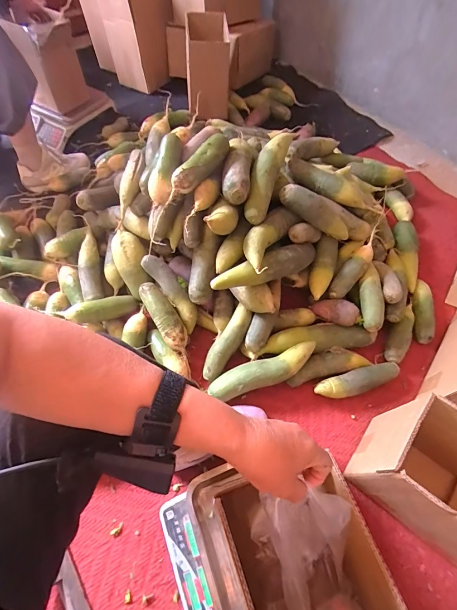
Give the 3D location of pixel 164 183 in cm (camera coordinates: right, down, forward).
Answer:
(-13.6, -25.7, 67.3)

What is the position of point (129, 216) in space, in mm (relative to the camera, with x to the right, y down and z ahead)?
(-244, -218, 781)

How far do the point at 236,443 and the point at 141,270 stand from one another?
24.50 inches

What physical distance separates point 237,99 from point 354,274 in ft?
3.241

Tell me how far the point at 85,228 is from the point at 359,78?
49.91 inches

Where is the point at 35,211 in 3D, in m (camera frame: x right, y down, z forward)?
(-0.617, -0.299, 1.022)

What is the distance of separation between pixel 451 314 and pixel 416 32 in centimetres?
98.3

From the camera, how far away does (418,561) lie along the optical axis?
1.978 feet

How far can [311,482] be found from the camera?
330 millimetres

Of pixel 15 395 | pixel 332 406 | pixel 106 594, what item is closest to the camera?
pixel 15 395

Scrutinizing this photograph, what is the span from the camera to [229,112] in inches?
50.57

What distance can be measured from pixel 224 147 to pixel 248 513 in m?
0.678

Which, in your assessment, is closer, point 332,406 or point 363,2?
point 332,406

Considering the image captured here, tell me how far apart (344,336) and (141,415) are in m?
0.626

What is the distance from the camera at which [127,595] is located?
588 mm

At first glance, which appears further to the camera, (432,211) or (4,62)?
(432,211)

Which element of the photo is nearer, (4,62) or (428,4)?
(4,62)

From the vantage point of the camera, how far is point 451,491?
65.5cm

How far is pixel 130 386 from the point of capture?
0.841 feet

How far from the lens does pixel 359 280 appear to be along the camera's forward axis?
799 mm

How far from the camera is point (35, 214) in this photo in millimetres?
1014

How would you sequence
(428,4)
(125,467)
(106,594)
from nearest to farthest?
1. (125,467)
2. (106,594)
3. (428,4)

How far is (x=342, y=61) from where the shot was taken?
52.88 inches
